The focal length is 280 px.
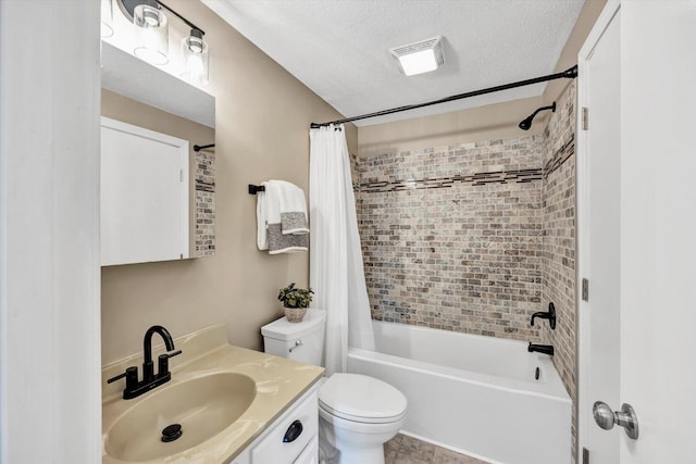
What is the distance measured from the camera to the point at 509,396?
1.67m

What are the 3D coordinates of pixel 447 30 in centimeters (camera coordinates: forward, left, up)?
(164, -57, 116)

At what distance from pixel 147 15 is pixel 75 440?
1482 mm

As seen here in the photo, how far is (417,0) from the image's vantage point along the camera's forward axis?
4.65ft

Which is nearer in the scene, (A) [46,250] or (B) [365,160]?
(A) [46,250]

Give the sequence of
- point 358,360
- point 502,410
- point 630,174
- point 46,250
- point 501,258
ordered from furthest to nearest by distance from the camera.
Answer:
point 501,258 > point 358,360 > point 502,410 > point 630,174 > point 46,250

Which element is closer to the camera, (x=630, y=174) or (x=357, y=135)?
(x=630, y=174)

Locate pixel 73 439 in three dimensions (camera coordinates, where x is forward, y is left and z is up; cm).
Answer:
(32, 31, -23)

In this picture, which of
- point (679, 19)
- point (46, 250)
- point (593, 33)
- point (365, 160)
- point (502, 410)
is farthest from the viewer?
point (365, 160)

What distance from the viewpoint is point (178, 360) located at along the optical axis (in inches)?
50.1

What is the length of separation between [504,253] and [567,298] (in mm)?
861

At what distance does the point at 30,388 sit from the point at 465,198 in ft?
9.09

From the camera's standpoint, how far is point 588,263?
1.35 metres

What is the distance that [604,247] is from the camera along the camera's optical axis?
4.00ft

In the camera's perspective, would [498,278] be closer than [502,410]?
No

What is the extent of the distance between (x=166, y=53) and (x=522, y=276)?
9.25ft

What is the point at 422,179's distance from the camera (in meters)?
2.80

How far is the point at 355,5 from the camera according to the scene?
1446mm

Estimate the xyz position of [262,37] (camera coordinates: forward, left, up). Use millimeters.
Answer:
(1696, 511, 1165)

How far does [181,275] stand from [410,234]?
209 centimetres

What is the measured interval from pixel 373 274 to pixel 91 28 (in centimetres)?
282

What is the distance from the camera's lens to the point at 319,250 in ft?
7.22

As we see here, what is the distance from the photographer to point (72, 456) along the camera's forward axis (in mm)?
321
